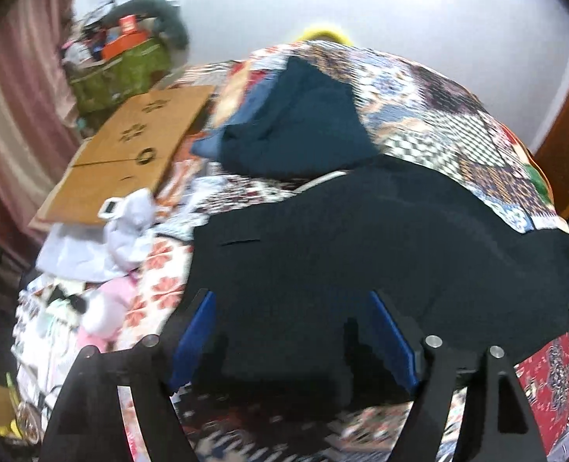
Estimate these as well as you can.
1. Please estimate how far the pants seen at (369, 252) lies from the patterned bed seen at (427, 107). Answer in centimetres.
56.9
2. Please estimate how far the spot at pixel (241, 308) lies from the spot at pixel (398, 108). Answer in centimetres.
48.7
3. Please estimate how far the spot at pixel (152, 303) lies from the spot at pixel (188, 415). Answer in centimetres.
13.5
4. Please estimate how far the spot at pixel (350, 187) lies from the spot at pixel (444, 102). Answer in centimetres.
56.6
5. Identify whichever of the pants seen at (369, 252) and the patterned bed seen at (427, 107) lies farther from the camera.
patterned bed
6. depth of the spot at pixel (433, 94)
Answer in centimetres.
50.3
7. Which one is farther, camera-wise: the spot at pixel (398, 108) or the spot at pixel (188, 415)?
spot at pixel (398, 108)
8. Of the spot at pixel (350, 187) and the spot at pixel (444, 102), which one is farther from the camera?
spot at pixel (444, 102)
